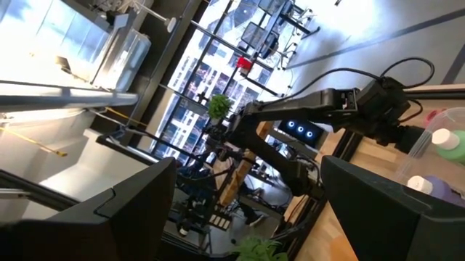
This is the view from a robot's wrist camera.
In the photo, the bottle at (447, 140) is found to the right of the gripper.
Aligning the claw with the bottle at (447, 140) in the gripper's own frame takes 12.5 inches right and 3.4 inches down.
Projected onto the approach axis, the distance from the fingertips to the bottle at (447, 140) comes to 9.1 inches.
